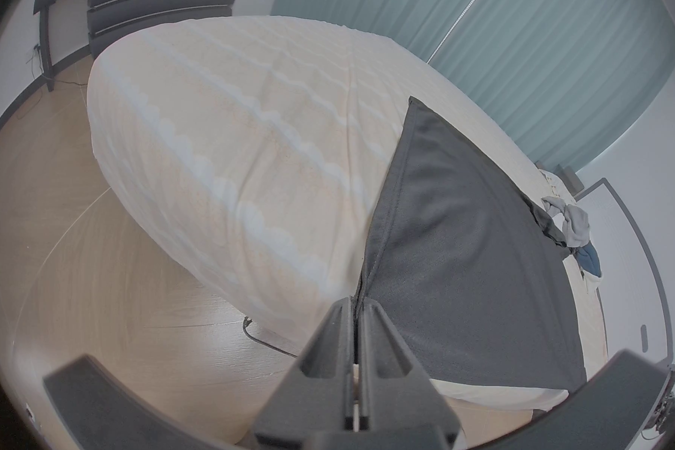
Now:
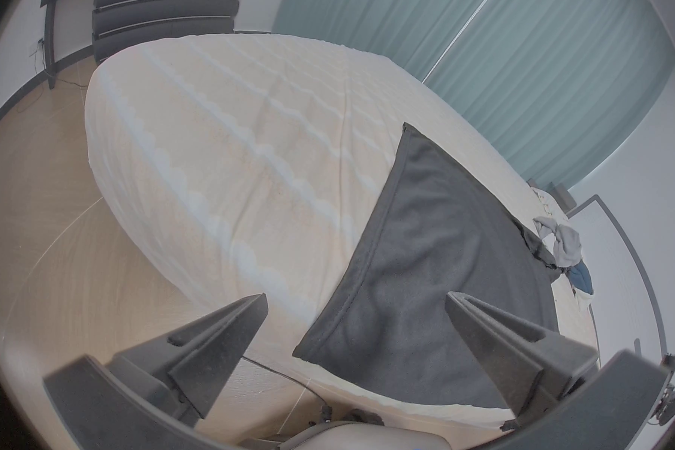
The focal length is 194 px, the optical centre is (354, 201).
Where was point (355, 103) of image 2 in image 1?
[360, 78]
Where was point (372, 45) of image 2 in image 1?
[373, 27]
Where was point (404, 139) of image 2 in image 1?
[410, 112]
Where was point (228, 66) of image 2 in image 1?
[230, 44]
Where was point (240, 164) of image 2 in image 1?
[246, 129]
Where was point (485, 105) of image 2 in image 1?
[491, 86]
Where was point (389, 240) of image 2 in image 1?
[401, 204]
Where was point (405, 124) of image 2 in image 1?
[411, 98]
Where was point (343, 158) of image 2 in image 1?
[351, 125]
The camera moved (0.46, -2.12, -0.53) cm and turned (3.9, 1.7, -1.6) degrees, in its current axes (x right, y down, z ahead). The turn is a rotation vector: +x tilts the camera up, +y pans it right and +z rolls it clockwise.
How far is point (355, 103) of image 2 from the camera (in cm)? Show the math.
Same point in image 1: (360, 78)
Lens distortion: too large to triangulate
Estimated depth ≈ 33.2 cm
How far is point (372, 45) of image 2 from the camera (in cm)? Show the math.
Same point in image 1: (373, 27)
Lens distortion: too large to triangulate
Estimated depth ≈ 134.8 cm
